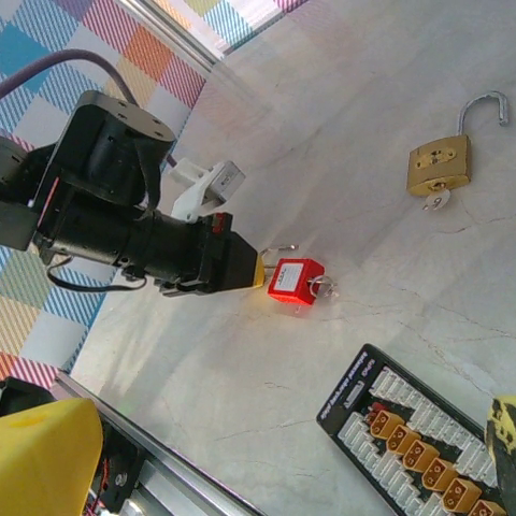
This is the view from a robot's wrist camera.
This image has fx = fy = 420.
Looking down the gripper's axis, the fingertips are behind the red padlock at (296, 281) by 26.0 cm.
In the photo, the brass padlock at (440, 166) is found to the right of the gripper.
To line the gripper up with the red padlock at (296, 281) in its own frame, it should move 0.7 cm right and 11.0 cm down.
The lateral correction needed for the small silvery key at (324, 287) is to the right.
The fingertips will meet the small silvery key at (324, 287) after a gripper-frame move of 3.2 cm right, 11.7 cm down and 26.0 cm forward.
